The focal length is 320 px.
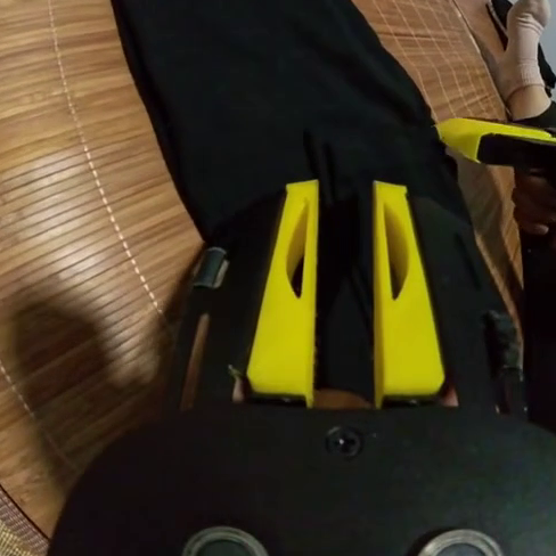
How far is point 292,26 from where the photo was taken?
0.190 metres

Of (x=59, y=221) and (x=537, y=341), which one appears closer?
(x=59, y=221)

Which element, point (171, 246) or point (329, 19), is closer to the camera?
point (171, 246)

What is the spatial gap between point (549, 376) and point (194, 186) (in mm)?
527

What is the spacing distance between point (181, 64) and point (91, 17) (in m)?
0.064

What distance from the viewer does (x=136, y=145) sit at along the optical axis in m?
0.145

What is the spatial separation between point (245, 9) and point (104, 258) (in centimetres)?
18.2

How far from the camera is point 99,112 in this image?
134mm

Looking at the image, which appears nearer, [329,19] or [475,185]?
[329,19]

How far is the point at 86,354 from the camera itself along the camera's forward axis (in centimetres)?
12.9

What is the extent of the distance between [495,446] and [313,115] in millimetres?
206

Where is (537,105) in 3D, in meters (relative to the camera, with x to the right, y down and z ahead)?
(0.551, -0.343, 0.462)

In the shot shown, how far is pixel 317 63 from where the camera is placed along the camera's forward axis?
202 mm

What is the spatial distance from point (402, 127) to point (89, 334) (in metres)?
0.271

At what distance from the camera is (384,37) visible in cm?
27.8

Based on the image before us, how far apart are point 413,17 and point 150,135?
427 millimetres

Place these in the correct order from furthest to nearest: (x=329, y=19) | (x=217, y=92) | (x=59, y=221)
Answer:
(x=329, y=19) → (x=217, y=92) → (x=59, y=221)

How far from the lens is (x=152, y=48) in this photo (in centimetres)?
13.5

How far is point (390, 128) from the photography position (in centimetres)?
23.5

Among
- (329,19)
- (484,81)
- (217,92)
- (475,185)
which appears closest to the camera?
(217,92)

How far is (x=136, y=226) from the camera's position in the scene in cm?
14.5

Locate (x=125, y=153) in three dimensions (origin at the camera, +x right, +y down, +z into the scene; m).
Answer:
(-0.077, -0.055, 0.142)

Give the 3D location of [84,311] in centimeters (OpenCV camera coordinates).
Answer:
(-8.3, 1.8, 13.0)
